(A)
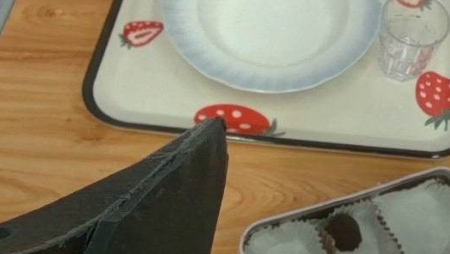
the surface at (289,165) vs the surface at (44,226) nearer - The surface at (44,226).
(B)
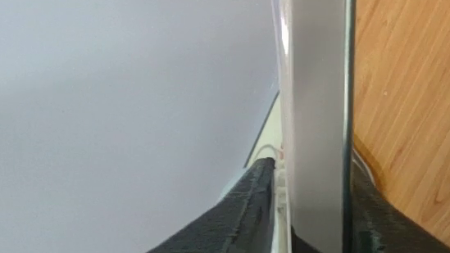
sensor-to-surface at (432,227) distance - 16.3 inches.
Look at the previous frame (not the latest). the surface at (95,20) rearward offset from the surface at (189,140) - 17.8 inches.
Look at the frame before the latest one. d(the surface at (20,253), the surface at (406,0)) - 22.0 inches.
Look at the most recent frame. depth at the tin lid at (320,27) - 3.2 inches.
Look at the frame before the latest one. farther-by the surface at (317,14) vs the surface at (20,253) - 18.7 inches.
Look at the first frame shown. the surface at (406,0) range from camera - 22.2 inches.
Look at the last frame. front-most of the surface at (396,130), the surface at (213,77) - The surface at (396,130).
